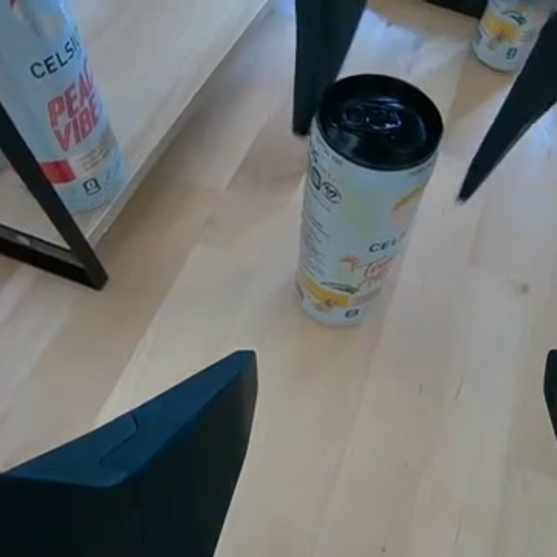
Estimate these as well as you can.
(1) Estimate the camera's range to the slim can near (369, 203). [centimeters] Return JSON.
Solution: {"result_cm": 21.6}
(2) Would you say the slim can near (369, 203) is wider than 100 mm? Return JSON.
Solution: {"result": false}
